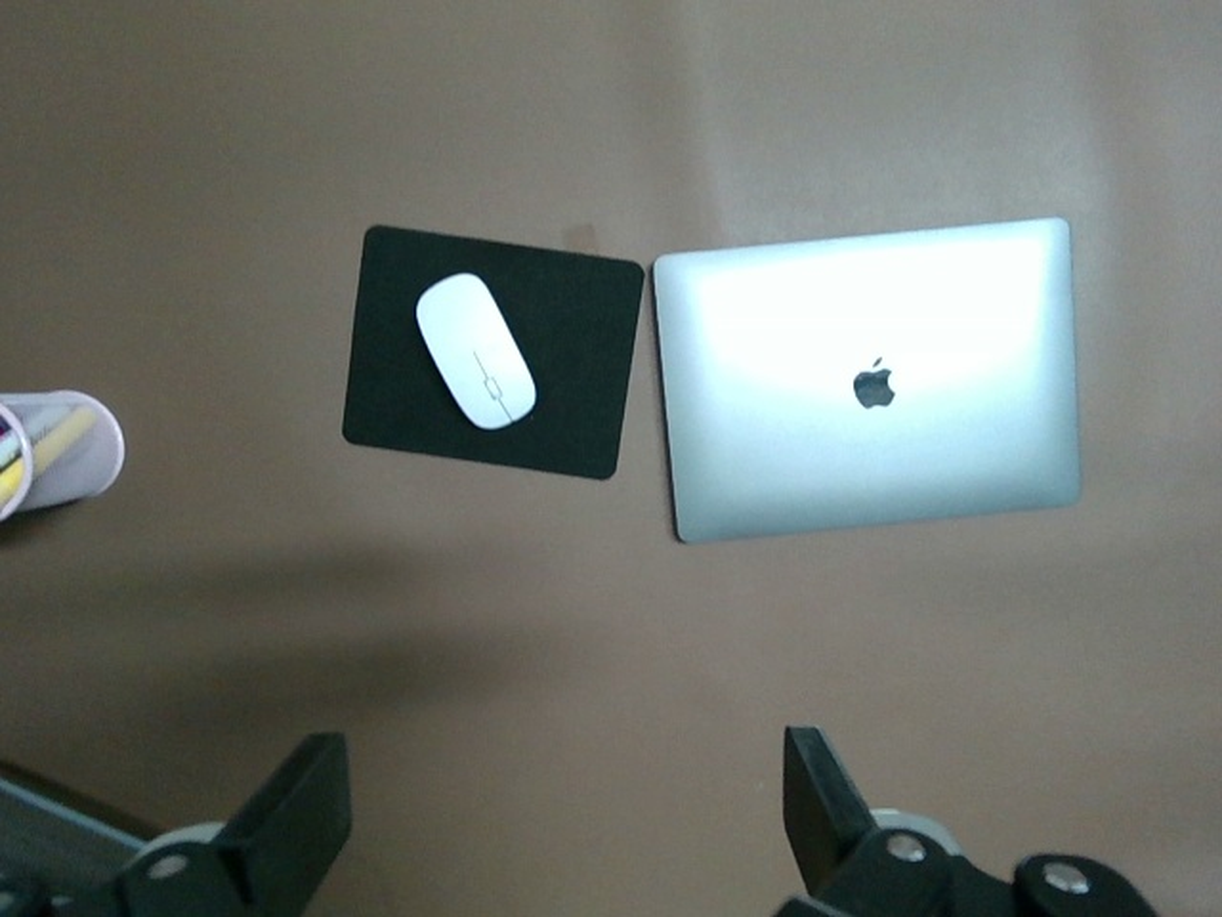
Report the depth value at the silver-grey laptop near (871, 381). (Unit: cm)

54.1

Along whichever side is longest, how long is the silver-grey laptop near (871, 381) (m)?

0.303

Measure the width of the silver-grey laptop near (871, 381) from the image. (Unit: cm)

20.8

